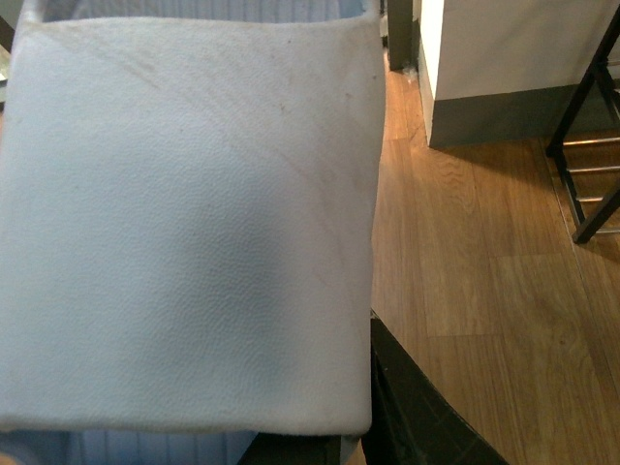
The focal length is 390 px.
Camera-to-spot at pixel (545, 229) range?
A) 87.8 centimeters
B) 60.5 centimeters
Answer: B
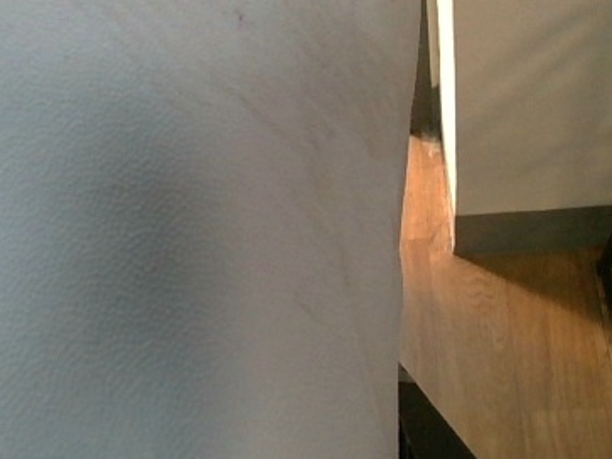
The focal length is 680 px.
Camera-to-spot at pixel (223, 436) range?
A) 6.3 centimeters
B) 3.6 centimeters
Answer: A
